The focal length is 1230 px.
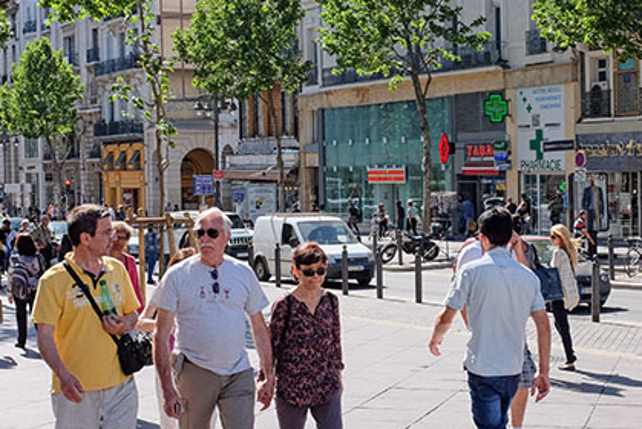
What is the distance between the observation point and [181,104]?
69833mm

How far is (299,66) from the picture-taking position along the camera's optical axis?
5104 centimetres

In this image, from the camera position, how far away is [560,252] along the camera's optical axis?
492 inches

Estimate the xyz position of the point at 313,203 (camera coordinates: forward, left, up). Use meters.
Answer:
(56.79, 0.34, 0.53)

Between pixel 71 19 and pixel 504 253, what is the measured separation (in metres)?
24.0

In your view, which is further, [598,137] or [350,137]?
[350,137]

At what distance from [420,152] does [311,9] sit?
10574mm

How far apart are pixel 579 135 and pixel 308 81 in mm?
18389

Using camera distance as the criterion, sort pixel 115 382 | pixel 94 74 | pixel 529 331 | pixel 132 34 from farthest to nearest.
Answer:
pixel 94 74 > pixel 132 34 > pixel 529 331 > pixel 115 382

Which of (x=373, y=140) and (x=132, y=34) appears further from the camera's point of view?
(x=373, y=140)

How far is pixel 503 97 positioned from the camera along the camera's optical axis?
43099mm

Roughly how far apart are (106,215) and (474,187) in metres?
39.2

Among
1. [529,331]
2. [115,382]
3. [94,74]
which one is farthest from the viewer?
[94,74]

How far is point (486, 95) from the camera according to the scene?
145 ft

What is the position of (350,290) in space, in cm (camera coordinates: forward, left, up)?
(2465, -59, -152)

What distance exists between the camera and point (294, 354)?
6.77 m

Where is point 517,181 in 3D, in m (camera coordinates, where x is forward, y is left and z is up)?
(42.78, -6.88, 1.15)

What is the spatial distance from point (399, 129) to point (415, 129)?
145 cm

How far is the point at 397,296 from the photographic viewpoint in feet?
75.5

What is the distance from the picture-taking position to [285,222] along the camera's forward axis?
1092 inches

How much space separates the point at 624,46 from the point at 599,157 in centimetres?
923

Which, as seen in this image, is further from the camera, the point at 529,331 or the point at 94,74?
the point at 94,74

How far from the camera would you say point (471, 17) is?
45021 millimetres
